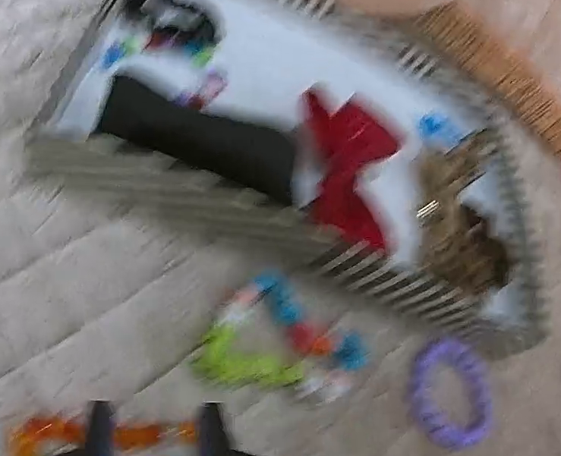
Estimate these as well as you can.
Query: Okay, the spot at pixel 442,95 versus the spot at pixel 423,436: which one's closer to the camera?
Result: spot at pixel 423,436
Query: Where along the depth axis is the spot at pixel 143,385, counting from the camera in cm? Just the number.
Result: 18
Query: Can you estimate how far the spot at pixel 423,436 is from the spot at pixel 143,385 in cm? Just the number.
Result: 16
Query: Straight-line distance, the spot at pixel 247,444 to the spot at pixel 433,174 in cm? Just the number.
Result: 23
